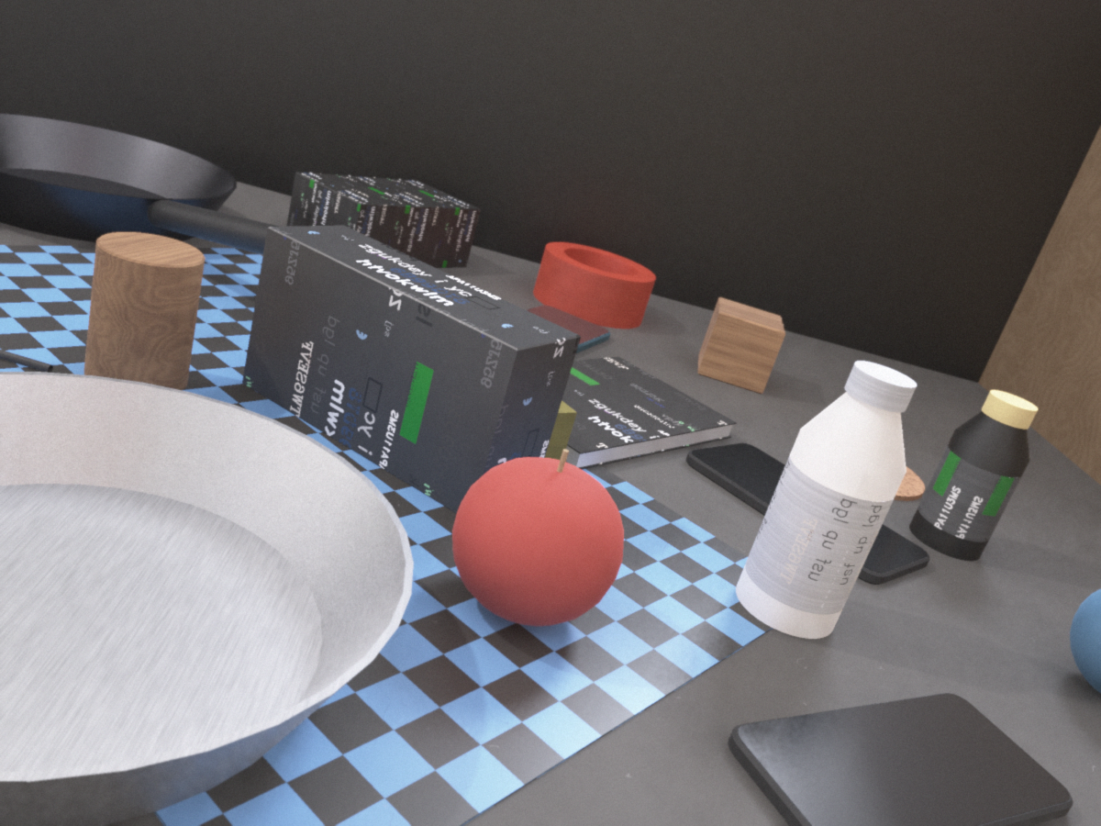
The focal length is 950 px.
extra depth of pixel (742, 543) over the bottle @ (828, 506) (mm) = 108
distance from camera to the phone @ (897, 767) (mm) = 390
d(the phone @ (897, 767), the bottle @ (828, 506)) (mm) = 119
